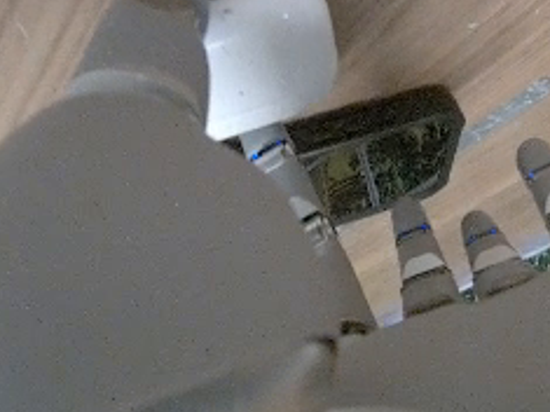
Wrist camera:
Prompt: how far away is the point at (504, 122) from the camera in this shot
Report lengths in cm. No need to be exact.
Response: 26 centimetres

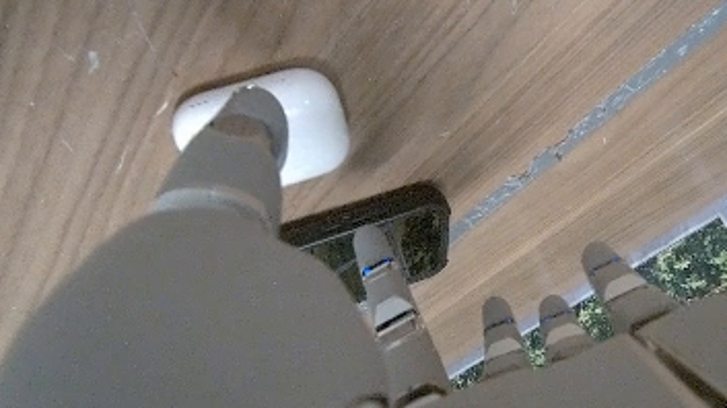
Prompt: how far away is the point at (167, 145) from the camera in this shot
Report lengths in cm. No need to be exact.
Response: 20 centimetres

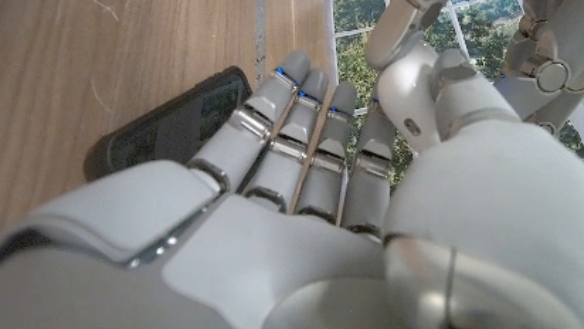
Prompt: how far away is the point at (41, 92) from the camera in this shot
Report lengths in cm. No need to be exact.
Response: 17 centimetres

